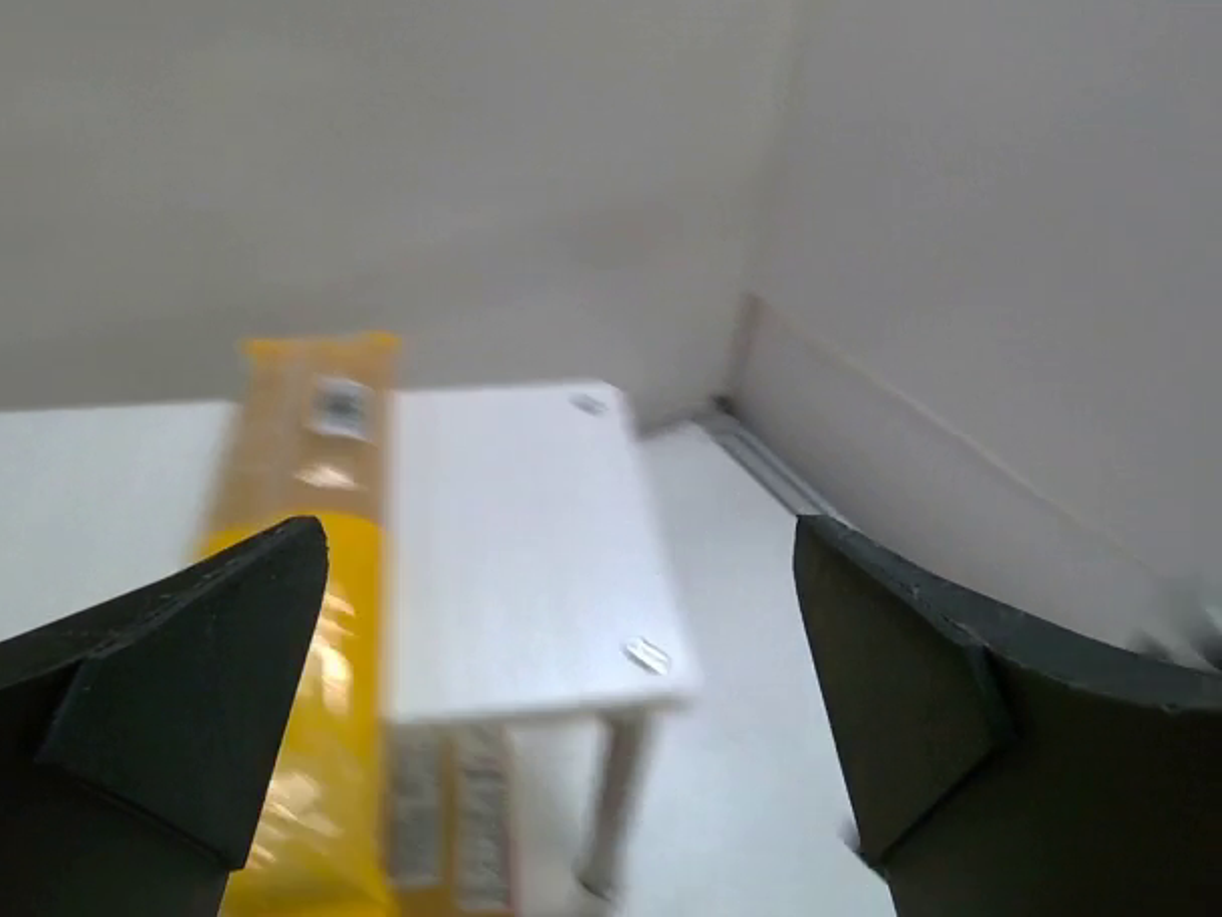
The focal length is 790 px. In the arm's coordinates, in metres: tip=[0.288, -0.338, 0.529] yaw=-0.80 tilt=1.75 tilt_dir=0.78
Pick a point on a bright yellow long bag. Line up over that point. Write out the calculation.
Bright yellow long bag: pixel (348, 686)
Where the gripper would land: (536, 883)
Offset right in the picture ~ -0.071 m
Offset up in the picture ~ 0.055 m
Picture right, in the arm's axes = (cos(yaw), sin(yaw)) = (cos(-0.80), sin(-0.80)) = (0.697, -0.717)
Picture up, in the arm's axes = (-sin(yaw), cos(yaw)) = (0.717, 0.697)
Move = offset right * picture right + offset up * picture up = -0.071 * (0.697, -0.717) + 0.055 * (0.717, 0.697) = (-0.010, 0.089) m
New position = tip + move = (0.288, -0.338) + (-0.010, 0.089) = (0.278, -0.249) m
Distance to move = sqrt((-0.010)**2 + 0.089**2) = 0.090 m
Lined up before moving (within 0.02 m)? 0.090 >= 0.02, so no
